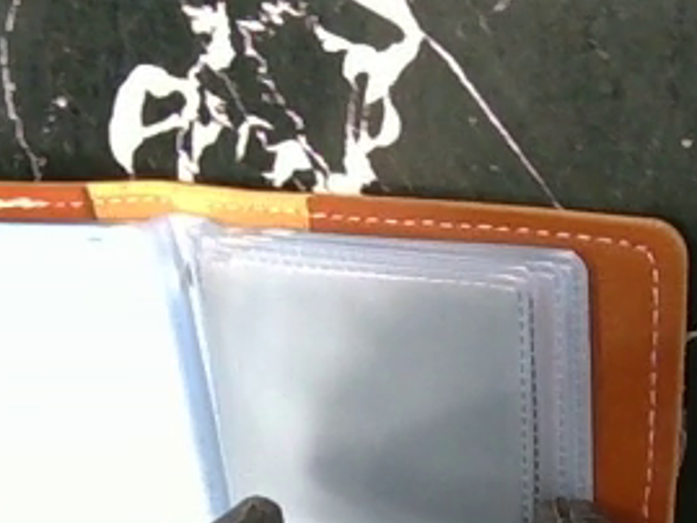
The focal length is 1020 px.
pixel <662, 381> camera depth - 13 cm
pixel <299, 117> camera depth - 16 cm
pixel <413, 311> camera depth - 15 cm
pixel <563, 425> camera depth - 14 cm
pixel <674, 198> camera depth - 13 cm
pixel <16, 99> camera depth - 19 cm
